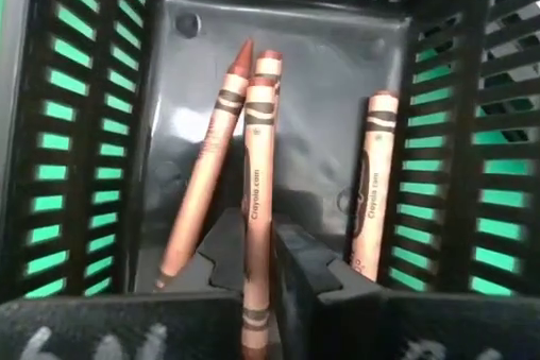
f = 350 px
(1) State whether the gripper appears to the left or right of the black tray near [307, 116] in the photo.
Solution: Left
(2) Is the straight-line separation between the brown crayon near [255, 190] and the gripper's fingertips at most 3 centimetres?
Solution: Yes
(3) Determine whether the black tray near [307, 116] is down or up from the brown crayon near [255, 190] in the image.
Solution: Up
